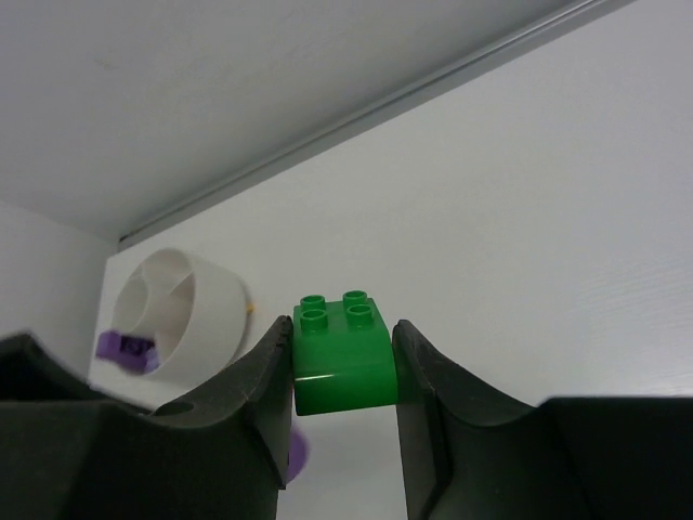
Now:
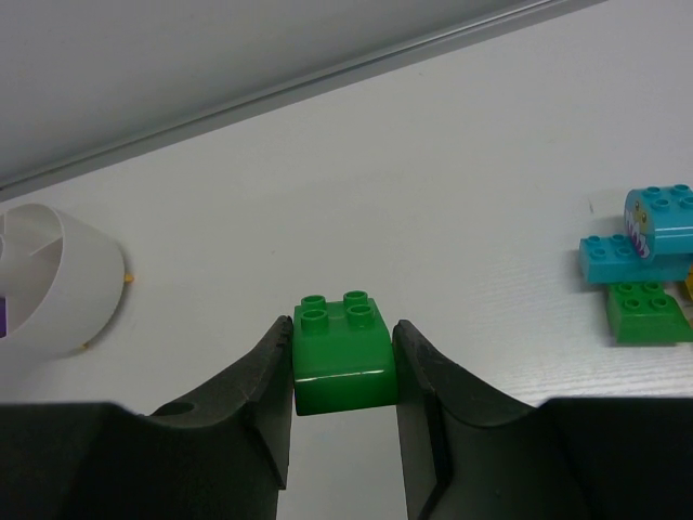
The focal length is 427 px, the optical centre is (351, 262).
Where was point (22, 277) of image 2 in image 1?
[165, 315]
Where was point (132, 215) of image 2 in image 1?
[247, 247]
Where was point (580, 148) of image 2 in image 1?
out of view
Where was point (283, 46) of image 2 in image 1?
[369, 67]
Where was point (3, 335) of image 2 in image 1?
[158, 365]
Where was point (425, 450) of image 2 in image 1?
on the gripper
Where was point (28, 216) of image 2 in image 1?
[163, 259]
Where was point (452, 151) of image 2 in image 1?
[562, 144]
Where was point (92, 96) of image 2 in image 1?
[202, 145]
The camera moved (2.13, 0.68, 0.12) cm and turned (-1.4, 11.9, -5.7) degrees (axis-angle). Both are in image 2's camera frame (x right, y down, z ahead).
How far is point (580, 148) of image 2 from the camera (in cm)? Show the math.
Match in image 1: out of view, so can't triangulate
Depth by eye ~ 36.8 cm
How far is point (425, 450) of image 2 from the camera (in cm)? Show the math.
Match in image 1: it moves with the camera, so can't triangulate
Depth by eye ~ 8.5 cm
